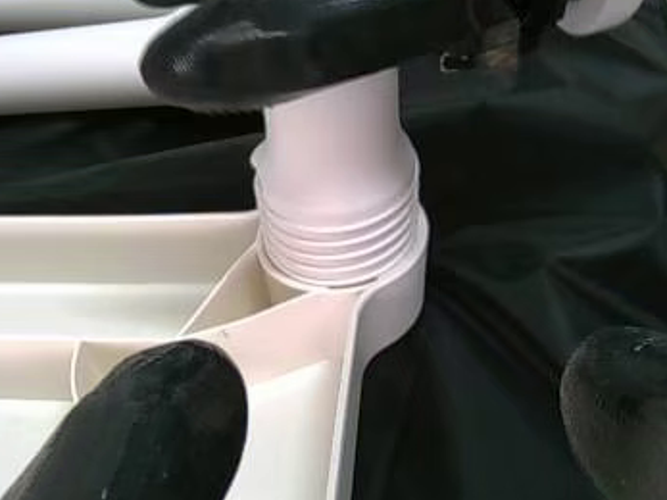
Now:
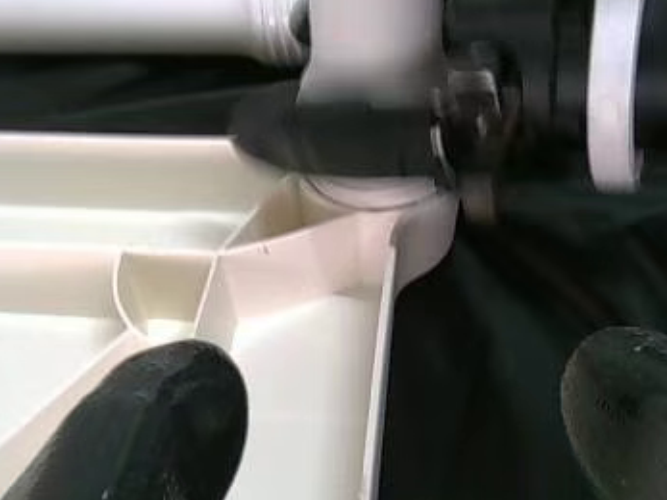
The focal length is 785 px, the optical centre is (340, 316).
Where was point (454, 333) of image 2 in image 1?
[421, 388]
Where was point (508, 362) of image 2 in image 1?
[474, 414]
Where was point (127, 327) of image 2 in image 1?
hidden
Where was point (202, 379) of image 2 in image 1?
on the gripper
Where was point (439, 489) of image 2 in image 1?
out of view
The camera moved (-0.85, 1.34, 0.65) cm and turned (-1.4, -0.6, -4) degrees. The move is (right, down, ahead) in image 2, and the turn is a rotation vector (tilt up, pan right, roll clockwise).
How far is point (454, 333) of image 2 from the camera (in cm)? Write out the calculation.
In image 1: (421, 388)
Lens distortion: small
With the camera's turn undone = (421, 388) rotated by (1.4, 0.6, 4) degrees = (425, 375)
Shift in y = 375 - 333 = 42 px
Pixels from centre = 375 - 316 = 59 px
Depth = (focal length × move down - pixels from centre × move ahead) / shift = (785 × 1.34 - 59 × 0.65) / 42 = (1051.9 - 38.35) / 42 = 1013.55 / 42 = 24.1 cm
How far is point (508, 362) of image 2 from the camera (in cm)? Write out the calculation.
In image 1: (474, 414)
Lens distortion: small
With the camera's turn undone = (474, 414) rotated by (1.4, 0.6, 4) degrees = (476, 404)
Shift in y = 404 - 362 = 42 px
Pixels from centre = 404 - 316 = 88 px
Depth = (focal length × move down - pixels from centre × move ahead) / shift = (785 × 1.34 - 88 × 0.65) / 42 = (1051.9 - 57.2) / 42 = 994.7 / 42 = 23.7 cm
